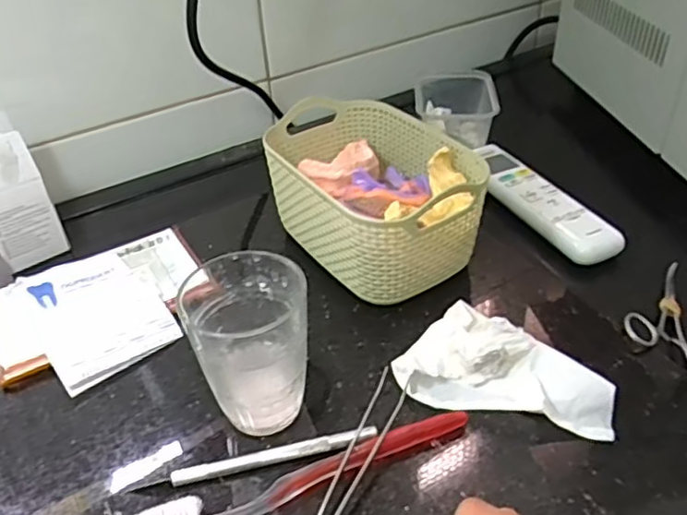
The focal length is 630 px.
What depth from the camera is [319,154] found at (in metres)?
0.540

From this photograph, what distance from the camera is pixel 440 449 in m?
0.356

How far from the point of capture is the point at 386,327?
0.434 meters

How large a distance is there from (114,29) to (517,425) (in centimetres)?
70.8

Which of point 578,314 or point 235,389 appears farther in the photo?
point 578,314

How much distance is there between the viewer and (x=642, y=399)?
377mm

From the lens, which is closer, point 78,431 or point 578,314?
point 78,431

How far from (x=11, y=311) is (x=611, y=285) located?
444 mm

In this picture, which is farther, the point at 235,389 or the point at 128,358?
the point at 128,358

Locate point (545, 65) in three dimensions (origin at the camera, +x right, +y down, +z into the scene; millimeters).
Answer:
(248, -236, 774)

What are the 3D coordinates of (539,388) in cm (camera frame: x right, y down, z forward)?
(11.6, 7.7, 37.3)

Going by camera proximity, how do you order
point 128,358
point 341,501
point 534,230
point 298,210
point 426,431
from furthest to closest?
point 534,230, point 298,210, point 128,358, point 426,431, point 341,501

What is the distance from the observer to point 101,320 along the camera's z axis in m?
0.430

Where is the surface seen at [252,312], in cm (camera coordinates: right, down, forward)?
(-5.4, 3.3, 37.3)

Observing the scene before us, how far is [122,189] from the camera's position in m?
0.625

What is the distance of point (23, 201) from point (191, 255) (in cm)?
14.6

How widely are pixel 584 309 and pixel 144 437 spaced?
30.1cm

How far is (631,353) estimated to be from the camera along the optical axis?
1.322 feet

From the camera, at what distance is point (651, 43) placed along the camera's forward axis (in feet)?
1.848

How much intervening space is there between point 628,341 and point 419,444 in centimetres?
16.0

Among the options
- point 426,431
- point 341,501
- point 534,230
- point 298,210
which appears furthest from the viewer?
point 534,230

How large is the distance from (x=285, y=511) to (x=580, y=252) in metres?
0.308

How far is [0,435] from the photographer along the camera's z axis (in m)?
0.381
